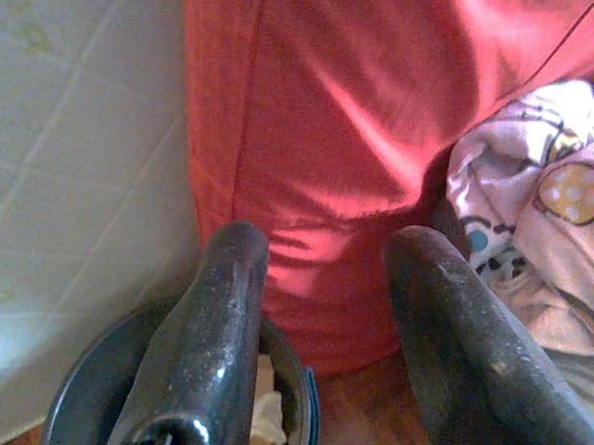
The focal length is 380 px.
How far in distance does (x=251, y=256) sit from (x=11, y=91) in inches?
13.22

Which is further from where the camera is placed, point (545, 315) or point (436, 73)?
point (545, 315)

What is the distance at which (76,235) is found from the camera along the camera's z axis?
0.445m

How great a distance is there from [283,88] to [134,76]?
0.199 meters

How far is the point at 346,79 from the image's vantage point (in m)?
0.219

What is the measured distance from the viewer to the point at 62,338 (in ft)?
1.852

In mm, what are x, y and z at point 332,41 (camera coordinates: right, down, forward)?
(19, -97, 196)

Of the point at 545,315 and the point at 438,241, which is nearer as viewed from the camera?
the point at 438,241

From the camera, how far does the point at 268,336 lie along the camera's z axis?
20.32 inches

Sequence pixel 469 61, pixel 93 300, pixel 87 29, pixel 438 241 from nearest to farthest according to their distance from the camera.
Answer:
pixel 438 241, pixel 469 61, pixel 87 29, pixel 93 300

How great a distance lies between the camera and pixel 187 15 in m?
0.220

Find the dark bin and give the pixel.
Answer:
(102, 371)

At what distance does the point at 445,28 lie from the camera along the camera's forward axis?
204 millimetres

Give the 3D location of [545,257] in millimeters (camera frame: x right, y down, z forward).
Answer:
(262, 35, 387)

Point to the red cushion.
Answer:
(354, 140)

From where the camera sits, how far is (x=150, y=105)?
1.238 ft

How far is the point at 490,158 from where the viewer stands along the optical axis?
0.436 meters

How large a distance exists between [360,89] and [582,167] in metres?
0.299

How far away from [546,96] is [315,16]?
0.370 metres
